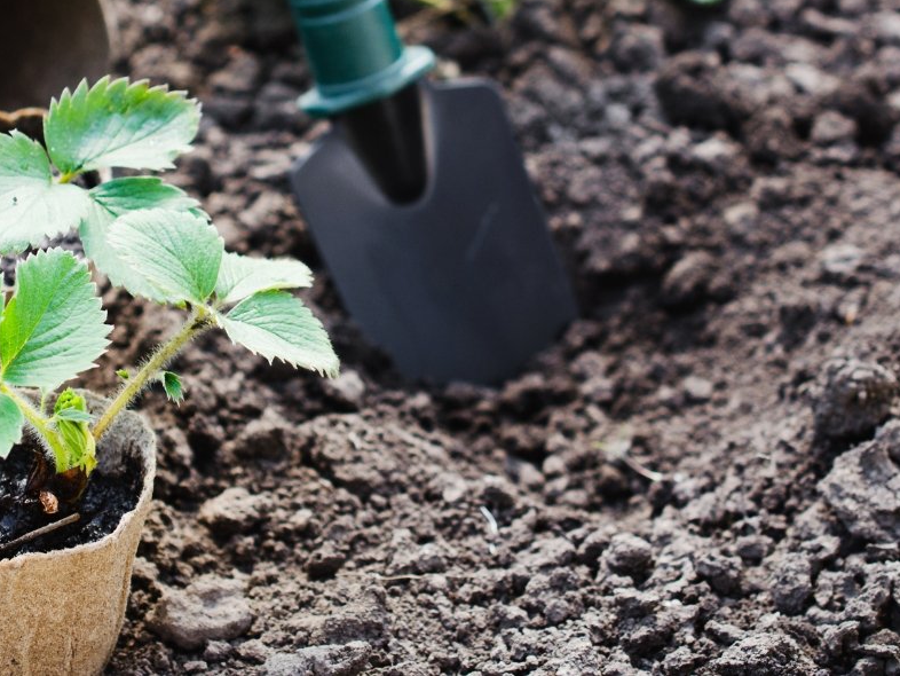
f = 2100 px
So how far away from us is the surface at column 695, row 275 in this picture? The surface at column 695, row 275 sits about 0.64 m away.
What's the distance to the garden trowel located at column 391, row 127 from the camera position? 0.66 m.
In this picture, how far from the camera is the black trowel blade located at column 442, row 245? That's 0.66 m.
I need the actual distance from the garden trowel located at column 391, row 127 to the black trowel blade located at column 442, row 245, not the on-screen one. approx 0.04 m
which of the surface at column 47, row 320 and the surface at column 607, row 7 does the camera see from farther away It would be the surface at column 607, row 7.
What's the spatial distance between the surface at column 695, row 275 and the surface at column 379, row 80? Estimated: 0.11 m.
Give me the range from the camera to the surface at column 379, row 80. 0.64 m.
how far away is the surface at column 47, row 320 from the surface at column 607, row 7 That's roughly 0.29 m.
